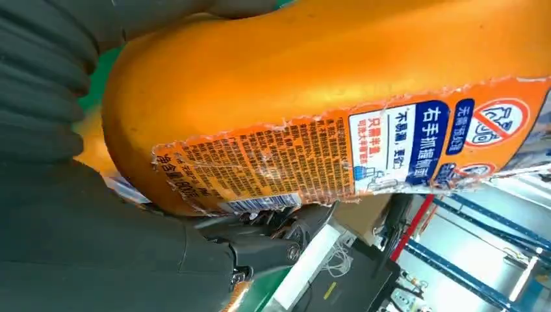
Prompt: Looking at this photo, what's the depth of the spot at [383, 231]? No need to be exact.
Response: ~0.85 metres.

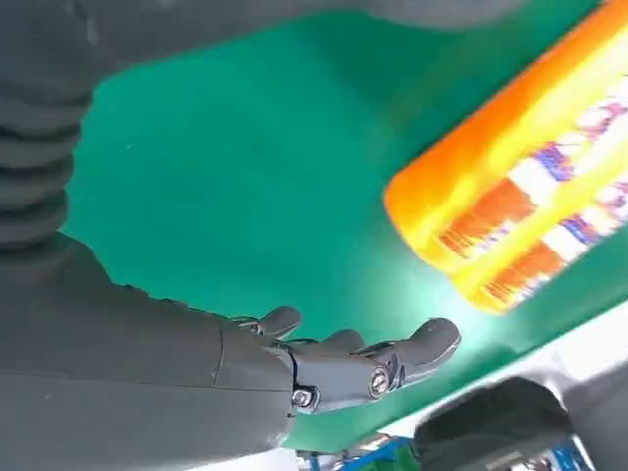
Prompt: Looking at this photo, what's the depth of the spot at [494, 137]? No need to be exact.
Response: ~0.25 metres.

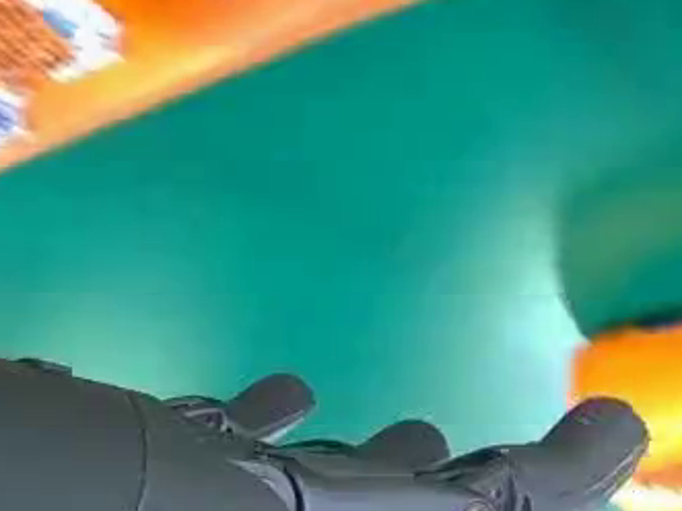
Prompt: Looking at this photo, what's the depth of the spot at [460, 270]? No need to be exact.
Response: ~0.35 metres.

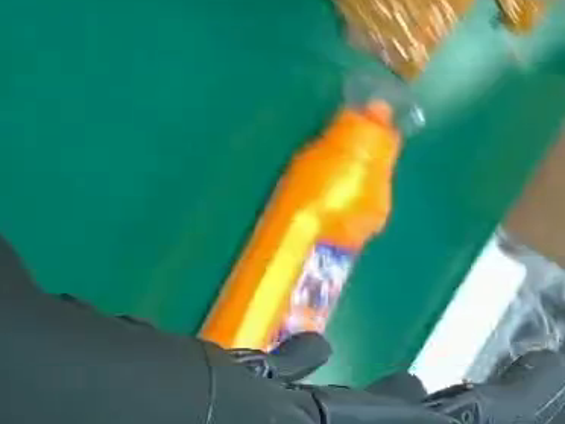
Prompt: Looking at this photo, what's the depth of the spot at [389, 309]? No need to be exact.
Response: ~0.69 metres.

